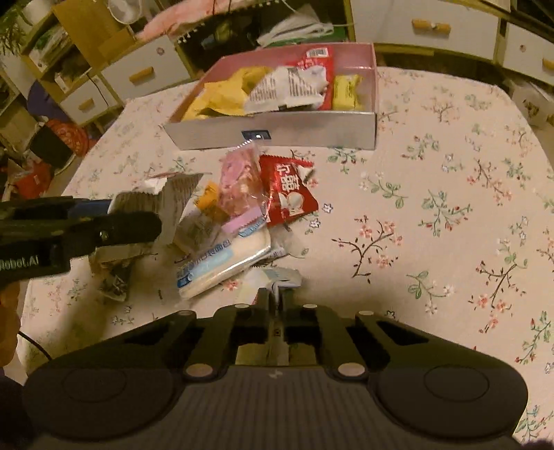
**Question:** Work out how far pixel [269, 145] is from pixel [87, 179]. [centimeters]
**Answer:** 34.8 cm

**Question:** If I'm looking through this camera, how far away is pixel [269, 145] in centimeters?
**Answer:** 27.4 cm

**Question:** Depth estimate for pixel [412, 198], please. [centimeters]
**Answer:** 20.2 cm

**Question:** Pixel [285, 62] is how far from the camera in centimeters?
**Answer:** 34.8 cm

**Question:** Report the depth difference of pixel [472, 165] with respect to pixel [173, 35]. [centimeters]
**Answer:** -39.0 cm

